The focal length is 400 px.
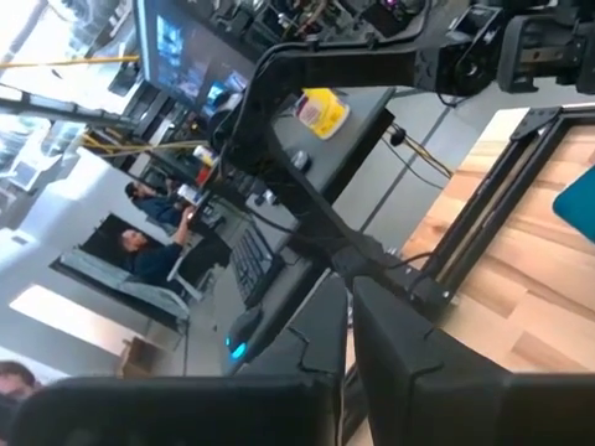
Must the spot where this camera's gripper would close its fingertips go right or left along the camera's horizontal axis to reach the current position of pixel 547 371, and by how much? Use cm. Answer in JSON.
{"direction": "right", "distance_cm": 24.9}

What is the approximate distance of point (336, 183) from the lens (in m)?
0.889

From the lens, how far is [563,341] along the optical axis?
16.20 inches

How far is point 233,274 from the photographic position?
1283 mm

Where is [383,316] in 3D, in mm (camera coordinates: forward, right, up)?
(80, 17, -19)

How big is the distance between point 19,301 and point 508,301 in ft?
17.620

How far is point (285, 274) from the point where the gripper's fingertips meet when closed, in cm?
86.9

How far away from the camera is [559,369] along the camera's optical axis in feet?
1.311

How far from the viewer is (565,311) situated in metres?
0.428

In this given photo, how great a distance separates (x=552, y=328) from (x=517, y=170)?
259mm

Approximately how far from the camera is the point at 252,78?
0.415m

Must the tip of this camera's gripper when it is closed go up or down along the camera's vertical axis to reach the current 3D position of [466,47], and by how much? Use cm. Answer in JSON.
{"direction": "up", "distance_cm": 18.9}

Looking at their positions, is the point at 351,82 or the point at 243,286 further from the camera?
the point at 243,286

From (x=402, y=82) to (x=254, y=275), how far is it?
0.736m

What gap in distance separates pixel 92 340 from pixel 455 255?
5095 mm

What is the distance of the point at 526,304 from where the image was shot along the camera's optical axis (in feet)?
1.552

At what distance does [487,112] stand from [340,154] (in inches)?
74.44

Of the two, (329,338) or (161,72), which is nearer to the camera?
(329,338)

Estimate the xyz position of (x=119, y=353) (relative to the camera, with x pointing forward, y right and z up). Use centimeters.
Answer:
(485.0, -212.8, -156.9)

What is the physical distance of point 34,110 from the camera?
10.183 feet

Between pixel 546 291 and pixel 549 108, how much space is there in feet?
0.985

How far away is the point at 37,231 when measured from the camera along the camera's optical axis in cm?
464.7

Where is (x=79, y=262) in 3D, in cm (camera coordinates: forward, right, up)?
(457.4, -244.3, -44.0)

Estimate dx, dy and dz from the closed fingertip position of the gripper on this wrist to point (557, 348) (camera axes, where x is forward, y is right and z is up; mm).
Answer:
(305, 263, -115)

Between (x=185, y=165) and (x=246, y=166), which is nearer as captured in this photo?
(x=246, y=166)

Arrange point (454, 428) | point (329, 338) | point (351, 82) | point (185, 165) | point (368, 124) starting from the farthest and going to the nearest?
1. point (185, 165)
2. point (368, 124)
3. point (351, 82)
4. point (329, 338)
5. point (454, 428)

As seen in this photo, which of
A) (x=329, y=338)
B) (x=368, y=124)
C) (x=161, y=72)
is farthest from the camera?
(x=161, y=72)
